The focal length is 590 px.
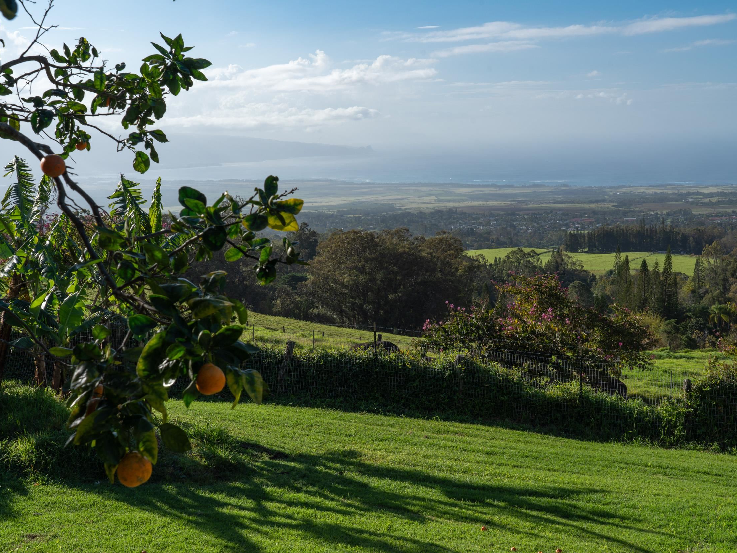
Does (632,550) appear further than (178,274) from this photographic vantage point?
Yes

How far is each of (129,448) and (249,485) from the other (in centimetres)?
555

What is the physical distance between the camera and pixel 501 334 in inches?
577

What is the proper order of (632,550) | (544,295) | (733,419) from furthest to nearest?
(544,295), (733,419), (632,550)

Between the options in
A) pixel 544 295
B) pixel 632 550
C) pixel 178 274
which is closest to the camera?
pixel 178 274

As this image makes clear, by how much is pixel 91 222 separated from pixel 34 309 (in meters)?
1.25

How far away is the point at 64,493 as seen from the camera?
19.1 feet

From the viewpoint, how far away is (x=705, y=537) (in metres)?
5.71

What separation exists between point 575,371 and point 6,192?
11.0 metres

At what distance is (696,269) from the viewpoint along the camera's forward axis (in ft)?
189

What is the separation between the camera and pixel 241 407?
10.4 m

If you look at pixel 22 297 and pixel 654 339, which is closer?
pixel 22 297

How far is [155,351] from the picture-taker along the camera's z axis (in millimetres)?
1172

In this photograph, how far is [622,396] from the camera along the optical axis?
37.8ft

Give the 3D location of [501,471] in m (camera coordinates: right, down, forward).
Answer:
(1.75, 2.57, 7.67)

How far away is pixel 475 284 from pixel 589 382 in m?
31.1

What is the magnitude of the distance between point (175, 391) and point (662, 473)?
8.82 metres

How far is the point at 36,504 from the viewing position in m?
5.53

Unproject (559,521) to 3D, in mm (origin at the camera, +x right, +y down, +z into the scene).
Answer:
(1973, 2519, 5988)

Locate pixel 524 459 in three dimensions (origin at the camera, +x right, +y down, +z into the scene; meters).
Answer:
(2.28, 2.67, 8.51)

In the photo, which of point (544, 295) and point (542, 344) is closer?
point (542, 344)

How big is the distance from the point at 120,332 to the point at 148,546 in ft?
27.7

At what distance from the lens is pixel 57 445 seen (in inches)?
251
